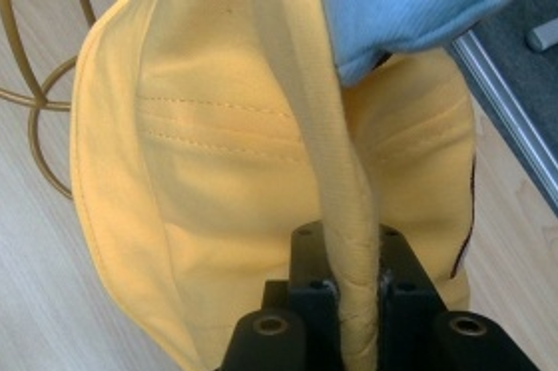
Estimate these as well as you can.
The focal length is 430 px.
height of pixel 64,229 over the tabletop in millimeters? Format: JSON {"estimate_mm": 0}
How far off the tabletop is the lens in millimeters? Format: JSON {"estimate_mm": 374}
